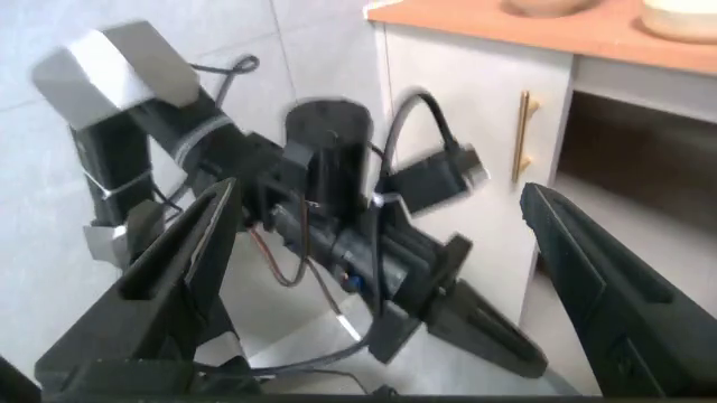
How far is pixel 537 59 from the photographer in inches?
18.13

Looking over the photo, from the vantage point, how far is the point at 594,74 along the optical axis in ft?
1.39

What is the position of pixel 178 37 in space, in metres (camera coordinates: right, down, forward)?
(-0.288, -0.262, 0.585)

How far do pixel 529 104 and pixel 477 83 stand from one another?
0.317 ft

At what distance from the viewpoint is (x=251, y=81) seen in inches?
26.39

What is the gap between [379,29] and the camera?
707mm

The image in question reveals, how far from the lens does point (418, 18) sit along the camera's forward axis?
0.59 meters

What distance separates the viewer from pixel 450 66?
0.60 meters

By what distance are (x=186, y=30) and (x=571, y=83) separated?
0.57 meters

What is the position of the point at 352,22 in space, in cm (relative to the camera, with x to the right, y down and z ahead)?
(-1.0, -34.1, 70.1)

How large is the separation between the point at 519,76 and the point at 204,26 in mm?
492

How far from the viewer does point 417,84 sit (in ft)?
2.29

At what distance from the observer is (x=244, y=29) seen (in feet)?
2.03

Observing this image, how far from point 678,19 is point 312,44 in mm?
531

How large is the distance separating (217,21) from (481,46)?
419 mm

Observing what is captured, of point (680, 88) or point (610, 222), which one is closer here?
point (680, 88)

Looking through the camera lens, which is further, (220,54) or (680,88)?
(220,54)

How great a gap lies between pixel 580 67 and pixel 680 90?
10.3 centimetres

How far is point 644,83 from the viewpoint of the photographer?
1.256 feet

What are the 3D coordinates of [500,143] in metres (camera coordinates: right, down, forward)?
(0.233, -0.092, 0.596)
